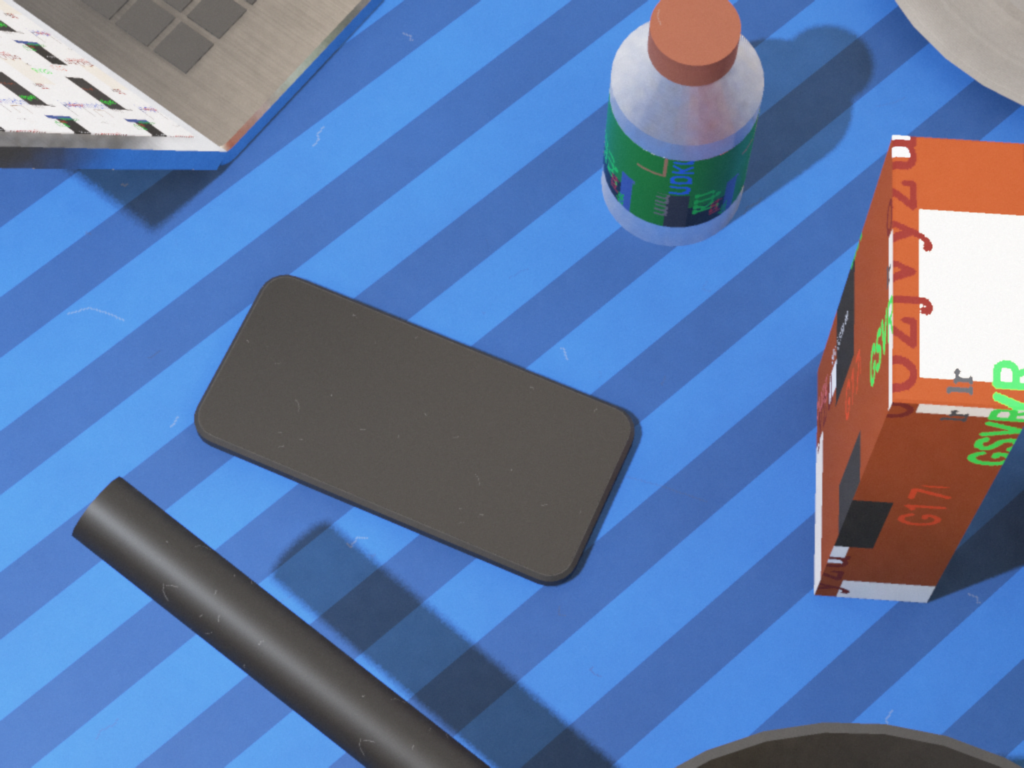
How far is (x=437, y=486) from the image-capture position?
79.8 cm

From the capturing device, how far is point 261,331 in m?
0.82

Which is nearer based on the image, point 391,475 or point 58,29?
point 391,475

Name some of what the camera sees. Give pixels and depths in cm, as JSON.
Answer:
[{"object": "box", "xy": [921, 368], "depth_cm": 64.0}, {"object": "phone", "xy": [416, 429], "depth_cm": 80.6}]

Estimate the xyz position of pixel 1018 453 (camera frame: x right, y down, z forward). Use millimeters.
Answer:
(178, 24, 813)

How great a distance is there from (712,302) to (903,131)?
103 mm

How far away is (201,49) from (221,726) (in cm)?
25.6

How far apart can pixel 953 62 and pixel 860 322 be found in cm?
18.5

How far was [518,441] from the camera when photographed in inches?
31.68

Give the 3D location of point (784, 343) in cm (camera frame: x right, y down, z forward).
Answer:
(9.8, -1.5, 83.0)

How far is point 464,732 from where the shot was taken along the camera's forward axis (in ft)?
2.53

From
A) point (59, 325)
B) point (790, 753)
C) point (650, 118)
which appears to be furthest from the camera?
point (59, 325)

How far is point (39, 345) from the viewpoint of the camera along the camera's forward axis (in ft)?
2.71

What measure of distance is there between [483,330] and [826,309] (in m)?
0.12

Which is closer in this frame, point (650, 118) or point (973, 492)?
point (973, 492)

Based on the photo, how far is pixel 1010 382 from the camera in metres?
0.64

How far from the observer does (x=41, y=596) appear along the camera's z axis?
78.9 cm

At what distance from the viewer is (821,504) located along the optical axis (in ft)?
2.58
